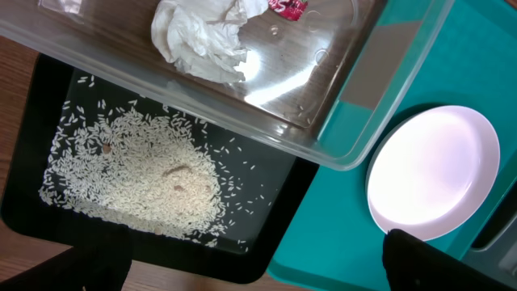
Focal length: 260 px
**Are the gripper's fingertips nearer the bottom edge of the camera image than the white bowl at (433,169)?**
yes

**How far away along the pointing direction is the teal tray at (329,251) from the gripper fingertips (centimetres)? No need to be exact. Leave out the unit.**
19

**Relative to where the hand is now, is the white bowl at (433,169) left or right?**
right

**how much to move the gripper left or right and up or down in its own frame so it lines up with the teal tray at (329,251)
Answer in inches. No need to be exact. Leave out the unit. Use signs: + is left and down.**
(-4, 9)

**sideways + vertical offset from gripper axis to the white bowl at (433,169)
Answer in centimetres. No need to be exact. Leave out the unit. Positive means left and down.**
(-23, 11)

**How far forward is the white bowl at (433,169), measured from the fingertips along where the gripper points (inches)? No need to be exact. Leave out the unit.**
9

